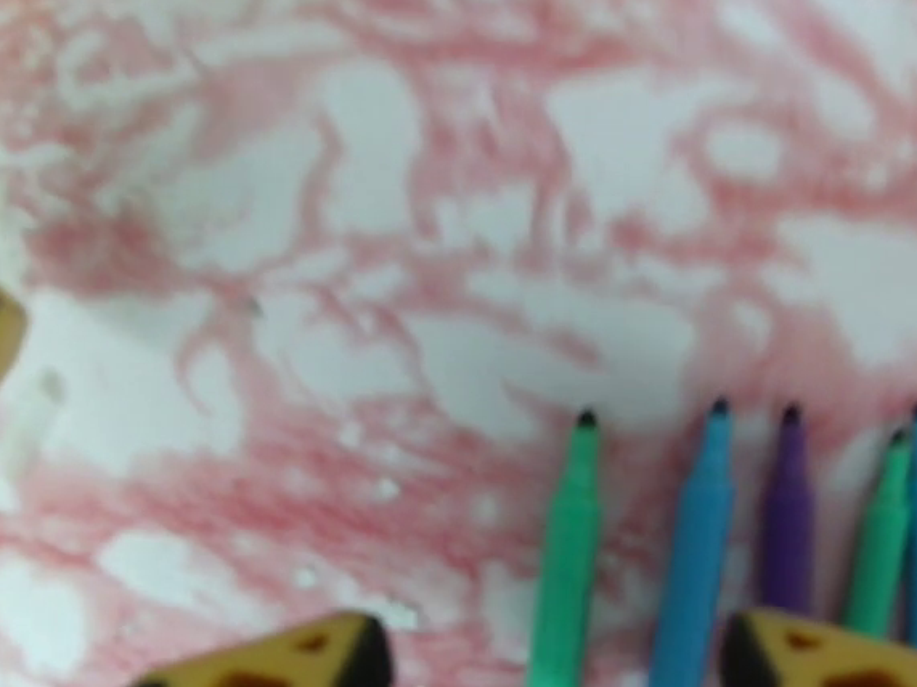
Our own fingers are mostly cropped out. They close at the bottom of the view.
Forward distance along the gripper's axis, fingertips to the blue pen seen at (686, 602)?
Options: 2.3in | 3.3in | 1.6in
2.3in
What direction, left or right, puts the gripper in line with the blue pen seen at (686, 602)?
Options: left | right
right
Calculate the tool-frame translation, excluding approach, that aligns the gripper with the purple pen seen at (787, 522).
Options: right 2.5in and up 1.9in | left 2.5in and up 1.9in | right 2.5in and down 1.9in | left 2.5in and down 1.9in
right 2.5in and down 1.9in
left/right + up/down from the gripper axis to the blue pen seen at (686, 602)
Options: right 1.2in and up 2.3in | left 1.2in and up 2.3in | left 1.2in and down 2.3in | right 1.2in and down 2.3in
right 1.2in and down 2.3in
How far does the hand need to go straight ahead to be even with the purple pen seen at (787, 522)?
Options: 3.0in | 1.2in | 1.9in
3.0in
